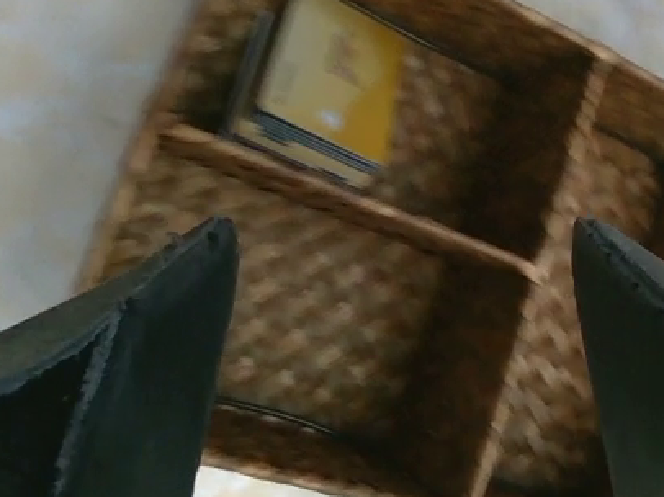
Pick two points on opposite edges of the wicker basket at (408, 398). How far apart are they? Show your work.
True size ≈ 19.3 cm
Edge pixels: (292, 481), (543, 18)
Size in pixels = √((543 - 292)² + (481 - 18)²) = 527 px
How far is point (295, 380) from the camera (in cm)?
30.5
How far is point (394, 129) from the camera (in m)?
0.33
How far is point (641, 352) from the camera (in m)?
0.11
